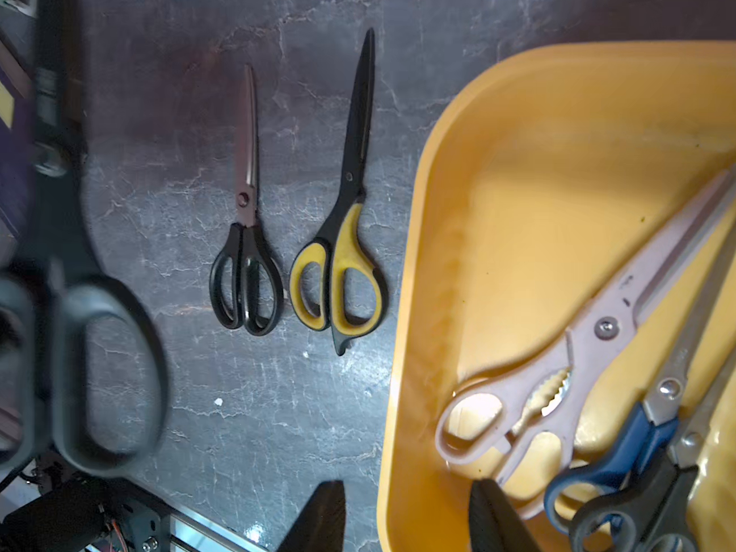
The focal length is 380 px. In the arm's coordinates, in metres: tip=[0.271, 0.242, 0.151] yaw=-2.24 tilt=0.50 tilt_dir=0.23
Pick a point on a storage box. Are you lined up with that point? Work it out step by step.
Storage box: at (600, 101)
Where the gripper would land: (498, 347)
Error right in the picture: about 0.041 m
Error up in the picture: about 0.113 m
Picture right, in the arm's axes = (cos(yaw), sin(yaw)) = (cos(-2.24), sin(-2.24)) = (-0.620, -0.784)
Picture up, in the arm's axes = (-sin(yaw), cos(yaw)) = (0.784, -0.620)
Move = error right * picture right + error up * picture up = 0.041 * (-0.620, -0.784) + 0.113 * (0.784, -0.620) = (0.063, -0.102) m
Target = tip + move = (0.271, 0.242) + (0.063, -0.102) = (0.334, 0.140) m
Distance to move = sqrt(0.063^2 + (-0.102)^2) = 0.120 m
Lined up (within 0.02 m)? 0.120 >= 0.02, so no
